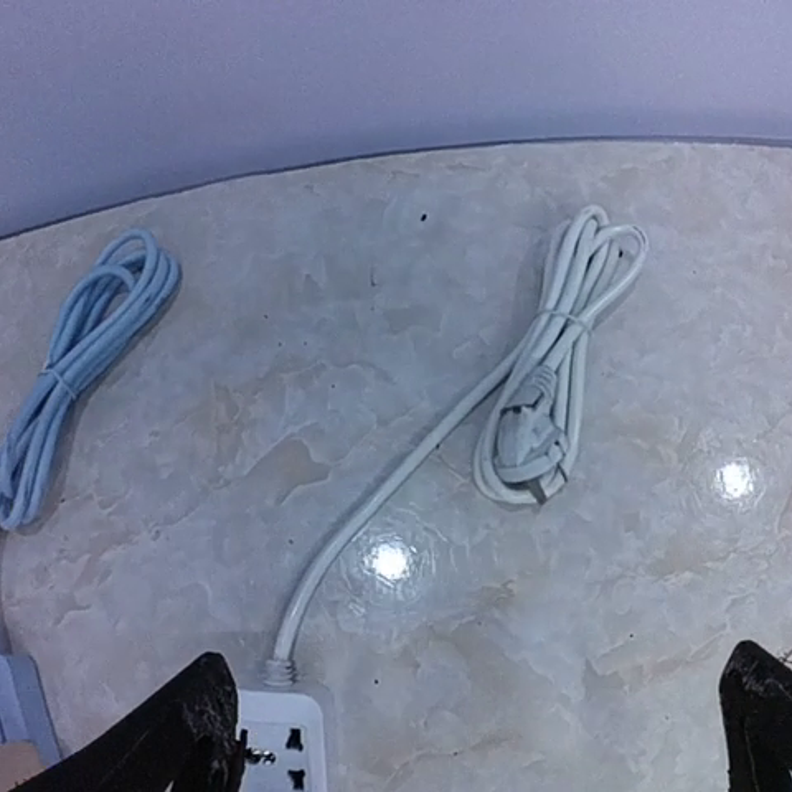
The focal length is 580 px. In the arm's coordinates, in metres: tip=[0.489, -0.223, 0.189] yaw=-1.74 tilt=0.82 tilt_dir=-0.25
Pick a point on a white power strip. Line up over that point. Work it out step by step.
White power strip: at (282, 721)
Spot straight below the gripper: (444, 638)
Error right in the picture ≈ -0.071 m
Error up in the picture ≈ -0.038 m
Picture right, in the arm's axes = (cos(yaw), sin(yaw)) = (cos(-1.74), sin(-1.74)) = (-0.168, -0.986)
Picture up, in the arm's axes = (-sin(yaw), cos(yaw)) = (0.986, -0.168)
Move = error right · picture right + error up · picture up = -0.071 · (-0.168, -0.986) + (-0.038) · (0.986, -0.168) = (-0.026, 0.076) m
Goal = tip + move = (0.489, -0.223) + (-0.026, 0.076) = (0.463, -0.147) m
Distance to move = √((-0.026)² + 0.076²) = 0.080 m
Already lined up (within 0.02 m)? 0.080 ≥ 0.02, so no
